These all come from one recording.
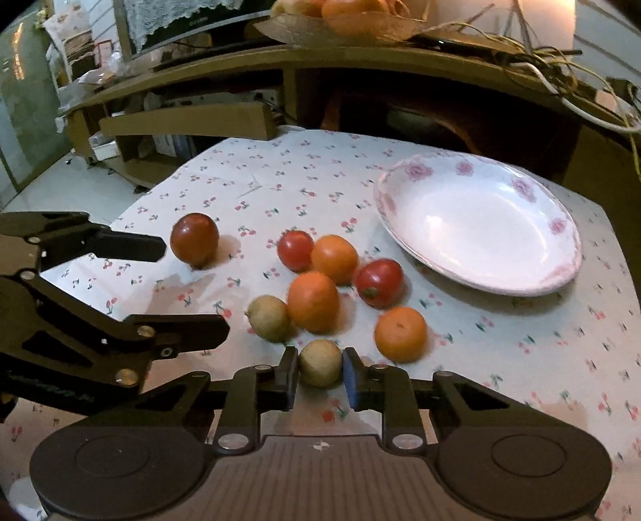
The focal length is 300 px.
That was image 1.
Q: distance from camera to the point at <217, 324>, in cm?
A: As far as I can tell, the point at <217, 324> is 13.3 centimetres from the camera.
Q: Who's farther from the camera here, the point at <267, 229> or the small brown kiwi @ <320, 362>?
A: Checking the point at <267, 229> against the small brown kiwi @ <320, 362>, the farther from the camera turns out to be the point at <267, 229>.
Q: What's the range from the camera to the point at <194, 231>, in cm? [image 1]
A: The depth of the point at <194, 231> is 21.6 centimetres.
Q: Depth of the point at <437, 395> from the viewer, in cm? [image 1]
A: The distance between the camera and the point at <437, 395> comes out to 8.0 centimetres.
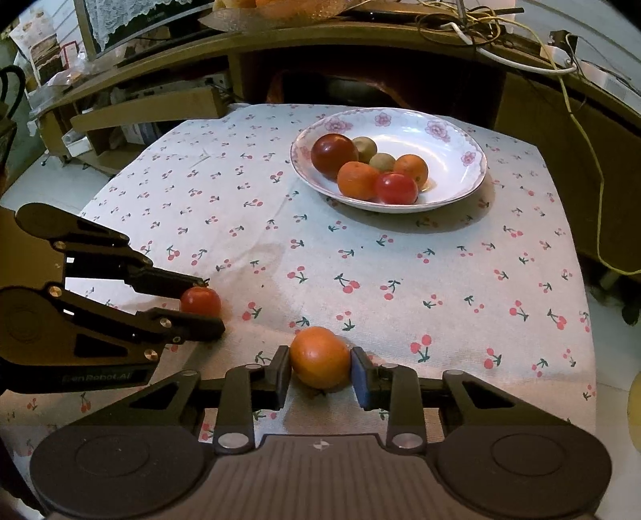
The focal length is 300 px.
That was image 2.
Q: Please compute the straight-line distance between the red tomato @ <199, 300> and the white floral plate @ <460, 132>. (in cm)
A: The distance from the red tomato @ <199, 300> to the white floral plate @ <460, 132> is 29.0 centimetres.
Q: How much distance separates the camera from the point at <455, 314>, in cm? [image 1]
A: Relative to the camera, the point at <455, 314> sits at a depth of 18.6 centimetres.
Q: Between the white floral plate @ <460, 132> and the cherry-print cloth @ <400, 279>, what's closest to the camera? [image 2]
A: Of the white floral plate @ <460, 132> and the cherry-print cloth @ <400, 279>, nearest the camera position is the cherry-print cloth.
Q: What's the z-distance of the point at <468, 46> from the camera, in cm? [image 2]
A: The point at <468, 46> has a depth from the camera of 23.9 centimetres.
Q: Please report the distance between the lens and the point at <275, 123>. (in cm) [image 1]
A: Measured from the camera, the point at <275, 123> is 39.8 centimetres away.
